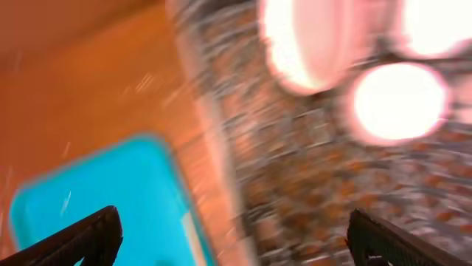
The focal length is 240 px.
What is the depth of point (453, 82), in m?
0.361
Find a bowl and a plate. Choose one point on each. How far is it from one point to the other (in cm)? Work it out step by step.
Bowl: at (399, 100), depth ≈ 29.8 cm
Plate: at (306, 37), depth ≈ 32.1 cm
Offset across the image ≈ 14.1 cm
Depth offset = 32.1 - 29.8 = 2.3 cm
Distance = sqrt(offset across the image^2 + depth offset^2) = sqrt(14.1^2 + 2.3^2) = 14.3 cm
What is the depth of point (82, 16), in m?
0.424
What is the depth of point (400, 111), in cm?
29.7
